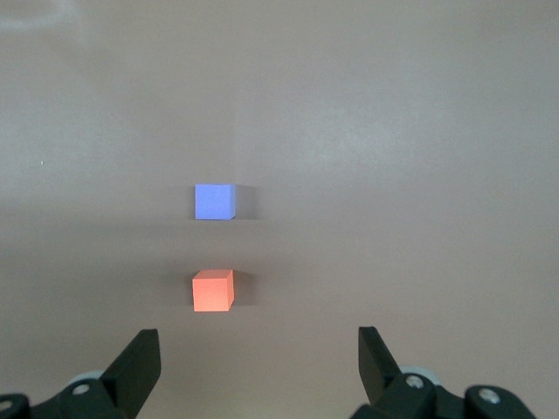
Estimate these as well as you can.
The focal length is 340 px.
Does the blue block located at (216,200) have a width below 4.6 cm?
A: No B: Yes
A: No
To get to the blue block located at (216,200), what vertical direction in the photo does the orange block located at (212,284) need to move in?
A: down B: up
B: up
